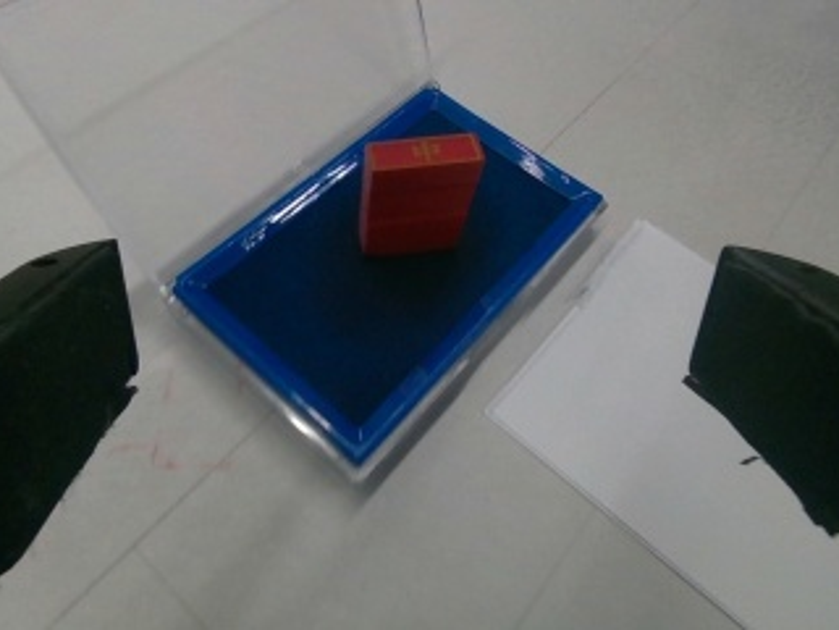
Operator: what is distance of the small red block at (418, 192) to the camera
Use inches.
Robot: 6.5 in.
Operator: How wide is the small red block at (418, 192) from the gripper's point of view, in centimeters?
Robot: 3.3 cm.
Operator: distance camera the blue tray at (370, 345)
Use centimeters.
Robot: 17.5 cm.
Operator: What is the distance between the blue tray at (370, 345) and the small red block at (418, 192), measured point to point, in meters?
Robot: 0.048 m.
